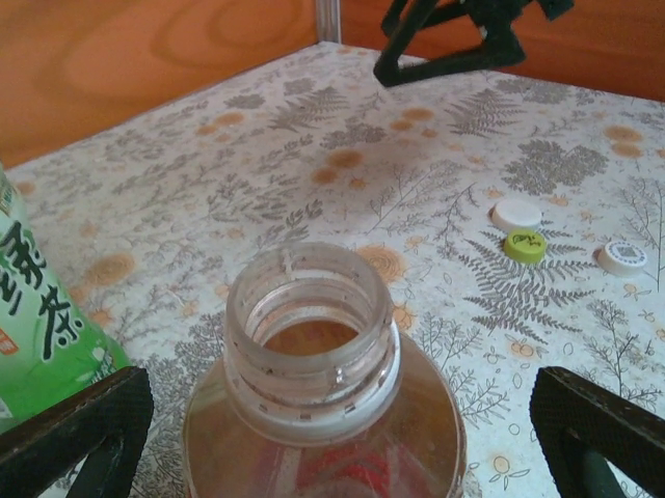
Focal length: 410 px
**Question:** Consider two claims. First: the green bottle at column 56, row 352 is farther from the lens than the white cap at column 621, row 258. Second: the white cap at column 621, row 258 is farther from the lens than the green bottle at column 56, row 352. Which one is wrong, the second claim or the first claim?
**Answer:** the first claim

**Question:** If the gripper sweeps from the far left of the camera view to the far right, does it pass the white cap at column 621, row 258 after or before passing its current position?
**Answer:** after

**Question:** To crop the green bottle at column 56, row 352 out of the photo while keeping the white cap at column 621, row 258, which edge should you trim from: bottom or top?
**Answer:** bottom

**Question:** In a depth map from this camera where larger values mean farther, would the green bottle at column 56, row 352 have a smaller value than the yellow-green cap at column 525, row 246?
**Answer:** yes

**Question:** If the white cap at column 621, row 258 tows the green bottle at column 56, row 352 behind it, which way is the pair heading in the image, right or left?
**Answer:** right

